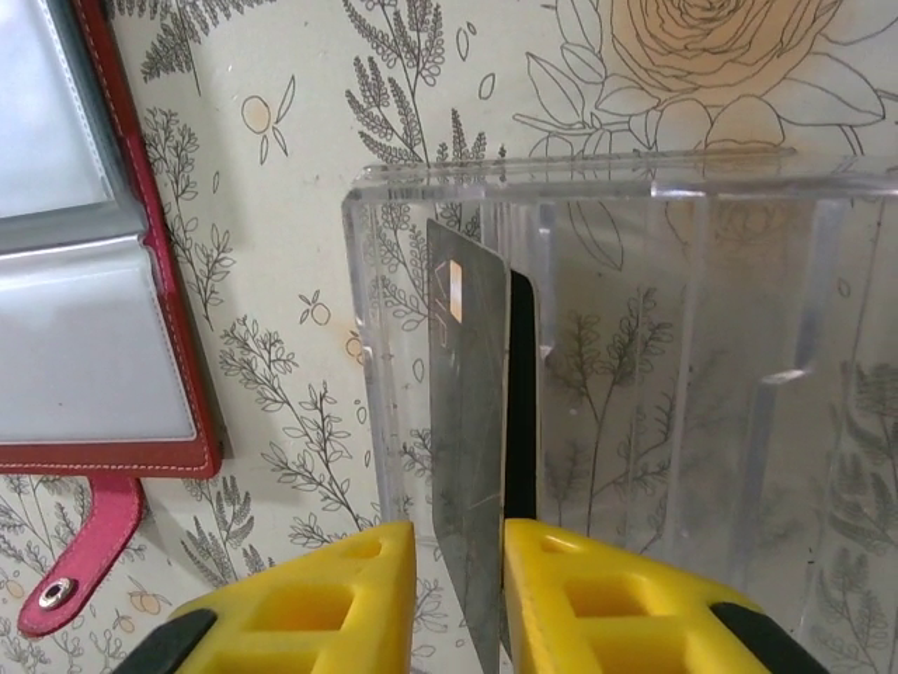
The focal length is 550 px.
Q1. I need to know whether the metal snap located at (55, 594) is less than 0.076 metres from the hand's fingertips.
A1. No.

